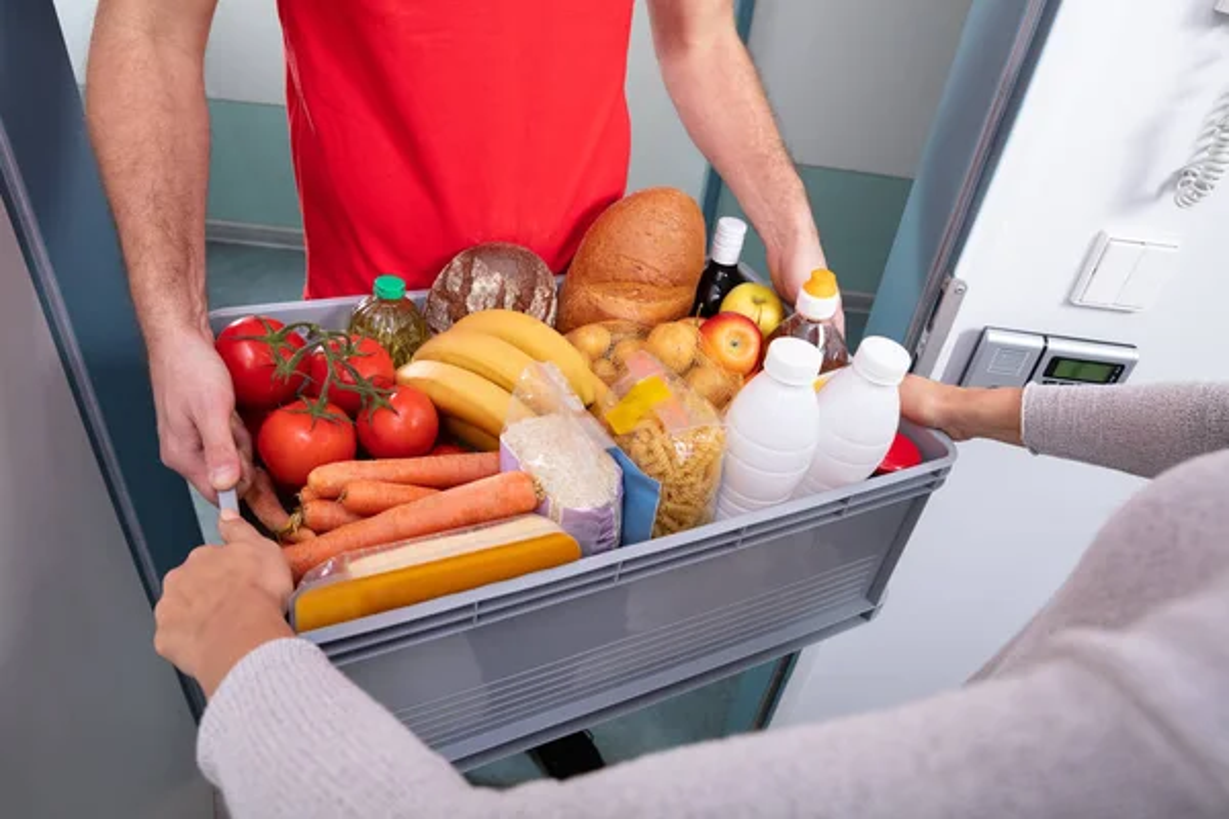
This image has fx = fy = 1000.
gripper aperture needed for the bag of rice? Measure in mm.
94 millimeters.
Before I pick it up, is the bunch of bananas near (490, 371) wider than 400 millimeters?
No.
Determine whether the orange carrot near (422, 519) is narrower than 46 millimeters.
Yes.
